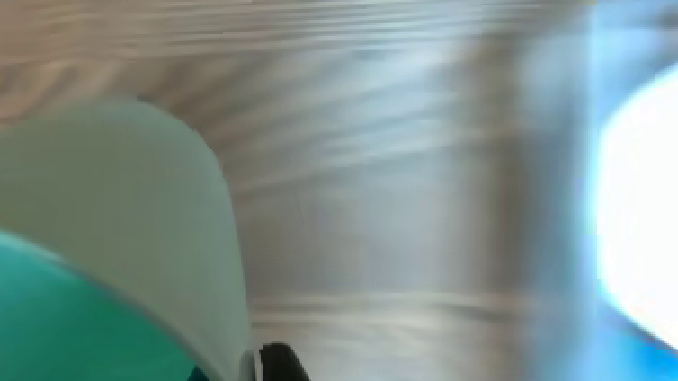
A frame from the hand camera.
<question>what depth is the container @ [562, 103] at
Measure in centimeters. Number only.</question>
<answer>29.2</answer>
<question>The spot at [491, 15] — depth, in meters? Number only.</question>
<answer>0.285</answer>
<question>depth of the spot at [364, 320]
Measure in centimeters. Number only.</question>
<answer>29.9</answer>
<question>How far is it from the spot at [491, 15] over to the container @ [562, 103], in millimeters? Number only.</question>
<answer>53</answer>
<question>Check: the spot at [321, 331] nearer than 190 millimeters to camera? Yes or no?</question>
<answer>No.</answer>
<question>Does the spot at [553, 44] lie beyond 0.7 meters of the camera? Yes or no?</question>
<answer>No.</answer>
